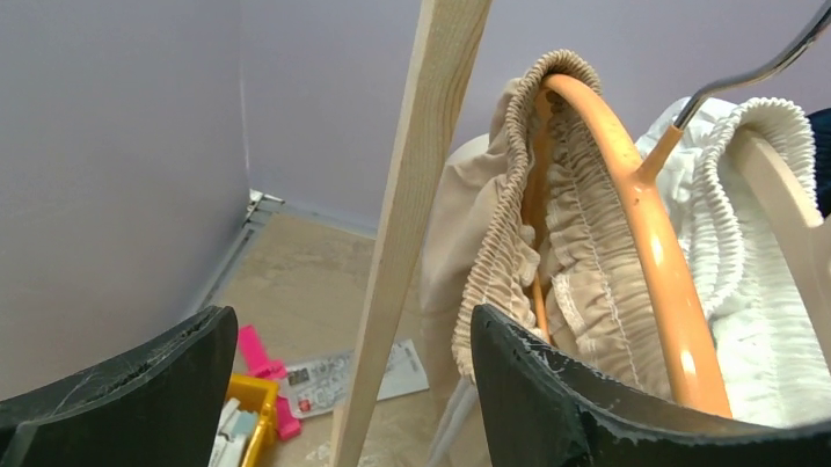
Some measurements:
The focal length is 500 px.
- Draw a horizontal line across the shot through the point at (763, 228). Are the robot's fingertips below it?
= yes
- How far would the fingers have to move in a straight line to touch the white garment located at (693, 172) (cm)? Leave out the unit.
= 19.7
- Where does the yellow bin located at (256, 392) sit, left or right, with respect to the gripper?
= left
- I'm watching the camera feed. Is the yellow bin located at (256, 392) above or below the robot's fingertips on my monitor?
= below
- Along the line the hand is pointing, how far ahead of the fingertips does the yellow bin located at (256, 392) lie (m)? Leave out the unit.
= 0.144
